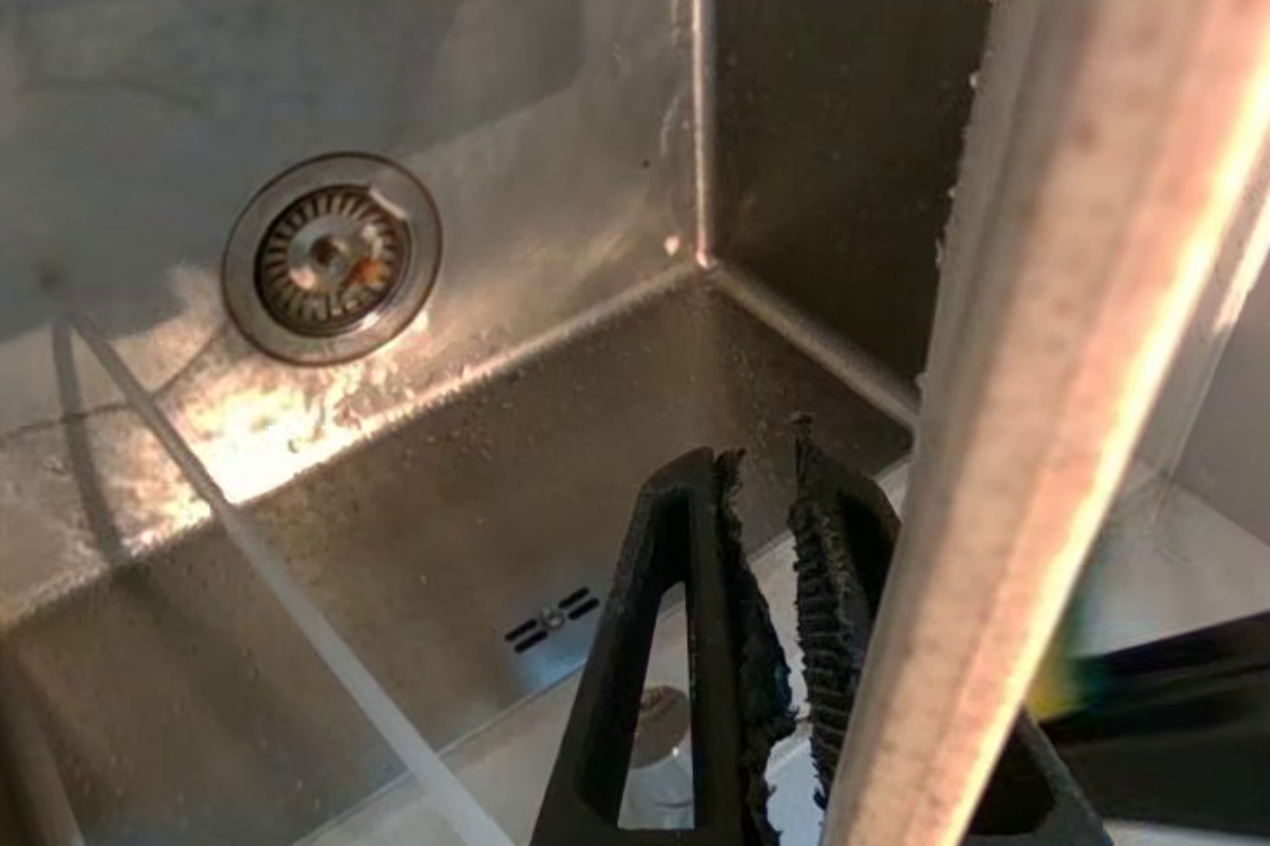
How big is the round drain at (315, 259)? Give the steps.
True span ≈ 11.2 cm
Endpoints: (224, 259), (436, 259)
Span in pixels = 436 − 224 = 212 px
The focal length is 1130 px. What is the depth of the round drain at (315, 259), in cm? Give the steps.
Distance from the camera = focal length × true span ÷ span in pixels = 1130 × 11.2 ÷ 212 = 59.7 cm
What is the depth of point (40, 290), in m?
0.491
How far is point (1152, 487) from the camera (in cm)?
74.9
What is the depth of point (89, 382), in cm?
53.2
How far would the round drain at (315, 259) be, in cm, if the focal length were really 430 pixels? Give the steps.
Distance from the camera = focal length × true span ÷ span in pixels = 430 × 11.2 ÷ 212 = 22.7 cm
